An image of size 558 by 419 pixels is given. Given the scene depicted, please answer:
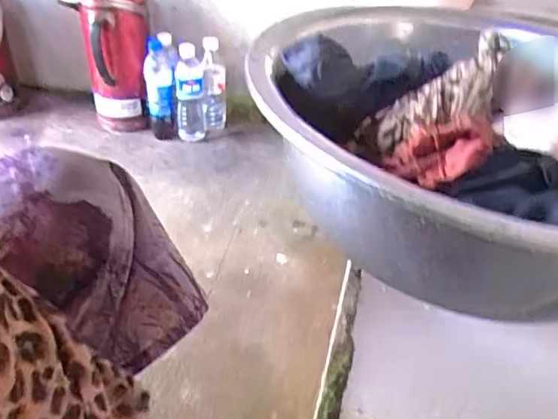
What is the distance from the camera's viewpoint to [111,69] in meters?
1.26

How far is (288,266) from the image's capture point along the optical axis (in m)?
0.98

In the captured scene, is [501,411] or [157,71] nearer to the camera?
[501,411]

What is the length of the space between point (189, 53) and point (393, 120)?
93.7cm

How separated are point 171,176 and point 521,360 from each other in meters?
0.90

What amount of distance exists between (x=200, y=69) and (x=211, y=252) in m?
0.45

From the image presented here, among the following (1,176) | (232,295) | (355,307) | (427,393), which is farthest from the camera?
(232,295)

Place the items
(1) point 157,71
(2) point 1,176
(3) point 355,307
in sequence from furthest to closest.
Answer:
(1) point 157,71
(3) point 355,307
(2) point 1,176

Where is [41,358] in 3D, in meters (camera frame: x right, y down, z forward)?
(-0.122, 0.076, 0.280)

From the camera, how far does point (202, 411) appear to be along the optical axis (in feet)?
2.55

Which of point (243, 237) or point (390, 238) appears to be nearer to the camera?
point (390, 238)

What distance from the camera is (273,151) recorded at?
112.9 centimetres

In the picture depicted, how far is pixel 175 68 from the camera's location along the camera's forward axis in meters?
1.23

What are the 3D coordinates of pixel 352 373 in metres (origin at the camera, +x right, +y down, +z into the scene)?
(0.078, 0.173, 0.573)

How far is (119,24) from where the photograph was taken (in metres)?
1.19

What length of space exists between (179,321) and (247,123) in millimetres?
898

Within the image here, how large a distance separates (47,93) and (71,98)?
0.10m

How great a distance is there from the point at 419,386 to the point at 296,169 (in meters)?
0.30

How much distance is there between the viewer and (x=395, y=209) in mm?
321

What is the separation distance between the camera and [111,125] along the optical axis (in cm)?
137.8

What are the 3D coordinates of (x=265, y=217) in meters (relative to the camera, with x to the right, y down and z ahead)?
(-0.029, 0.017, 1.147)

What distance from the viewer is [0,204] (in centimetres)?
34.1

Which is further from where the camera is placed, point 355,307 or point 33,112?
point 33,112
